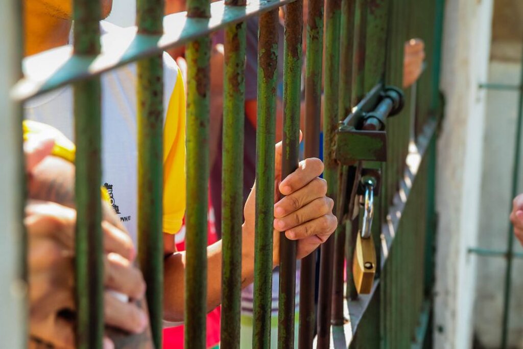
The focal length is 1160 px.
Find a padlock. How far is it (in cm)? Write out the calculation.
Location: (365, 244)
Endpoints: (362, 293), (369, 177)
Apparent span = √((369 - 362)² + (293 - 177)²) = 116 px
Actual span ≈ 9.4 cm
Depth = focal length · actual span / apparent span = 1160 · 9.4 / 116 = 94.0 cm
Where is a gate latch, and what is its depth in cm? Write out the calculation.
Location: (368, 126)
Endpoints: (344, 164), (393, 87)
Apparent span = √((393 - 344)² + (164 - 87)²) = 91 px
Actual span ≈ 7.3 cm
Depth = focal length · actual span / apparent span = 1160 · 7.3 / 91 = 93.1 cm
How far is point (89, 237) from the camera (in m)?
0.577
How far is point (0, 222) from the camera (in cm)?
51.1
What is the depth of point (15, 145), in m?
0.518
